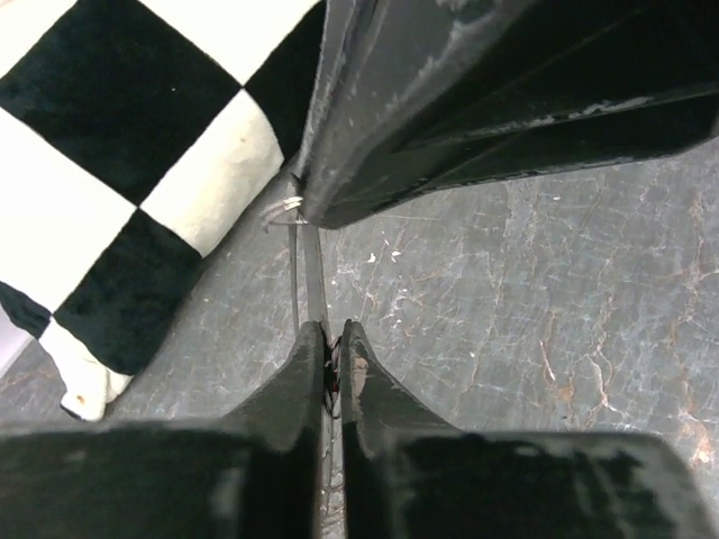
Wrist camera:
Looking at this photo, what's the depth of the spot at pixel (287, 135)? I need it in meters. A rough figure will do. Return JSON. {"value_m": 0.53}
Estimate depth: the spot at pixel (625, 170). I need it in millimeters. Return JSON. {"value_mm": 450}
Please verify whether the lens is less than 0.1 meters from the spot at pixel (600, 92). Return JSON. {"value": true}
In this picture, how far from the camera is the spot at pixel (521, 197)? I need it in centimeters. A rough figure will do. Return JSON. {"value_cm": 47}
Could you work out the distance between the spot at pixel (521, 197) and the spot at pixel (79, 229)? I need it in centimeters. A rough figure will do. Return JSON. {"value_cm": 41}
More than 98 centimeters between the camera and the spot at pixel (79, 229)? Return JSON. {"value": false}
